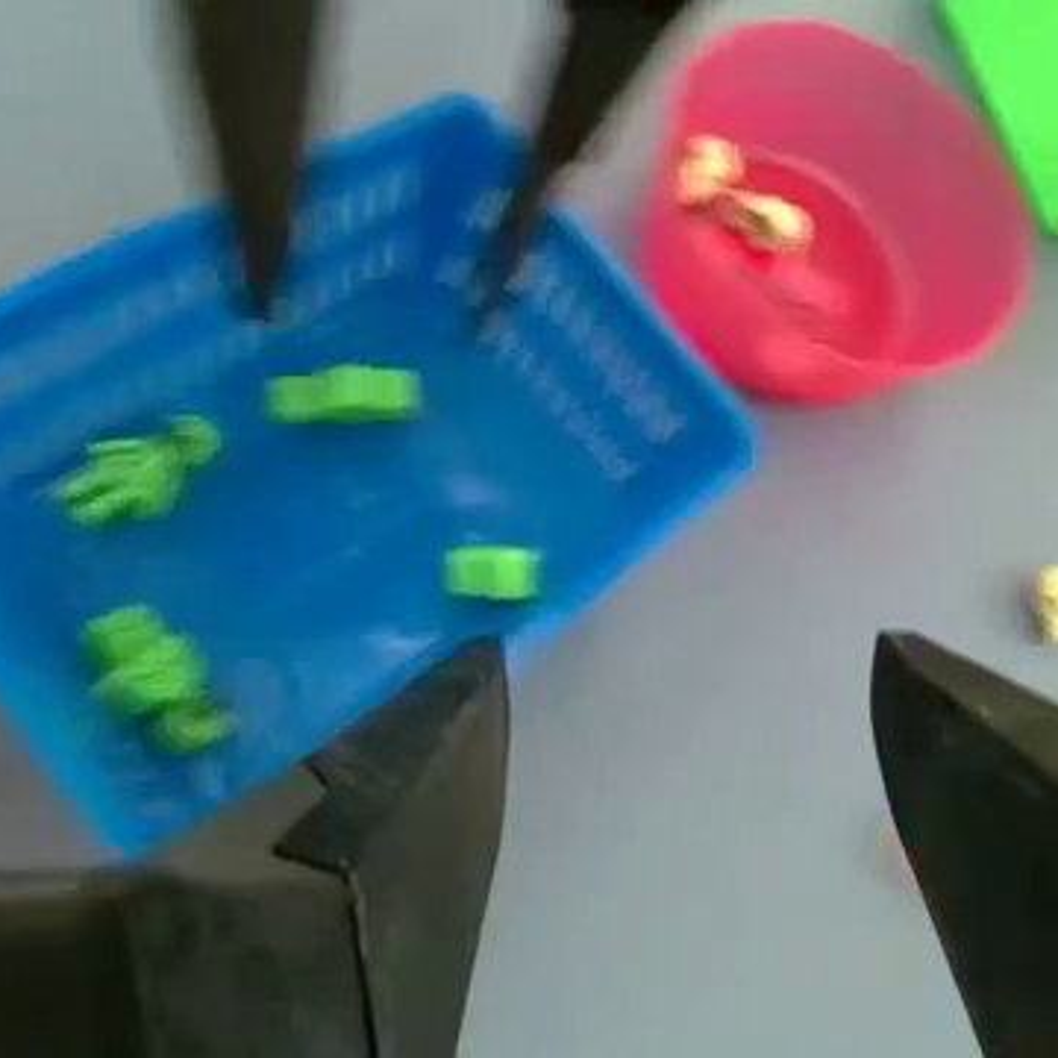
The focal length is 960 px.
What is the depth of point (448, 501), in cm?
24.7
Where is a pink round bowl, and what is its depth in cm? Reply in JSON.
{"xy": [883, 157], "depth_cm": 31.3}
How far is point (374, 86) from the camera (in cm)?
28.5
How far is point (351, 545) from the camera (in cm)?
23.6
